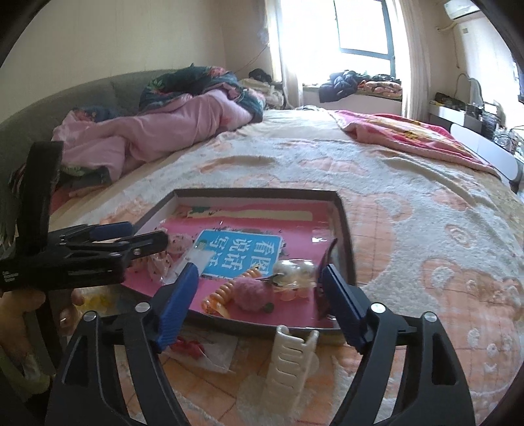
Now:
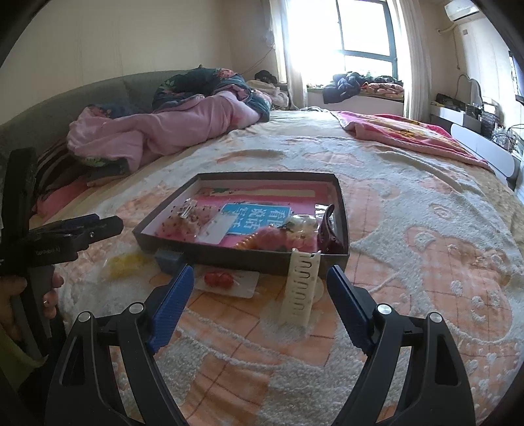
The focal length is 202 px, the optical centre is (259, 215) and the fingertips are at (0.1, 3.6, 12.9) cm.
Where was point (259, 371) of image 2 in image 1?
out of view
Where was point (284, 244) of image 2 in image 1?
[269, 302]
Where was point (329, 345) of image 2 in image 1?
out of view
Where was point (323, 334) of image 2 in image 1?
[313, 420]
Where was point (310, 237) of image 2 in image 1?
[305, 288]
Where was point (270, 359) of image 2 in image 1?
out of view
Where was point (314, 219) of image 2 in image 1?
[311, 264]
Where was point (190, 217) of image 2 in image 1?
[158, 252]
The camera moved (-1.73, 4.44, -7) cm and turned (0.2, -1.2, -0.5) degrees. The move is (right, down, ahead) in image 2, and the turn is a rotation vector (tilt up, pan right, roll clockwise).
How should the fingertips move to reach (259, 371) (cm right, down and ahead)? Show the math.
In image 1: out of view, so can't triangulate
Estimated depth: about 13.1 cm
Right of the camera: about 0.0 cm
Down from the camera: about 13.1 cm
From the fingertips = (right, down, depth) - fingertips = (0.0, 13.1, 13.1) - (0.1, 3.6, 12.9) = (-0.1, 9.5, 0.2) cm
Would closing now pinch that exact spot? no
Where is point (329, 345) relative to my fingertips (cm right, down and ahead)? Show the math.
In image 1: out of view, so can't triangulate
Estimated depth: about 14.3 cm
Right of the camera: about 6.1 cm
Down from the camera: about 11.5 cm
From the fingertips = (right, down, depth) - fingertips = (6.1, 11.5, 14.3) - (0.1, 3.6, 12.9) = (6.0, 7.9, 1.4) cm
Would closing now pinch that exact spot? no
